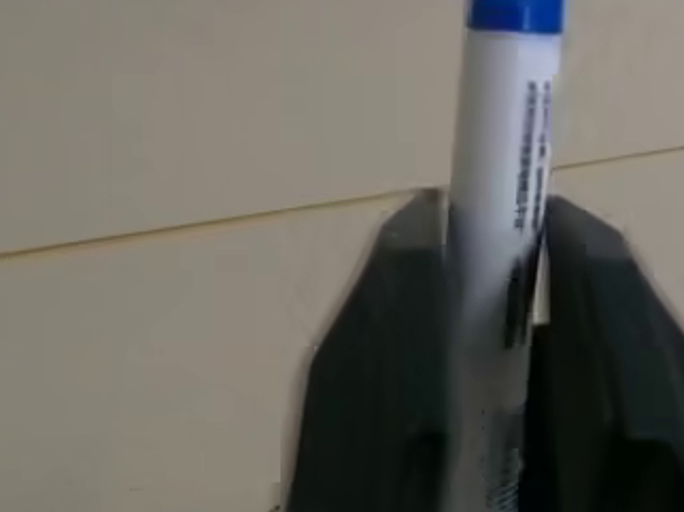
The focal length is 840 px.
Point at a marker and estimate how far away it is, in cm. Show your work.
Position in the image: (513, 39)
Edge pixels: (454, 172), (547, 181)
Apparent size = sqrt((547 - 454)**2 + (181 - 172)**2) = 93 px
Physical size ~ 1.3 cm
Depth = focal length * physical size / apparent size = 840 * 1.3 / 93 = 11.7 cm
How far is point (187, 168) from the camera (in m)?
0.454
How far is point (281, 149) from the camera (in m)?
0.459
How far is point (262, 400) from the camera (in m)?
0.317
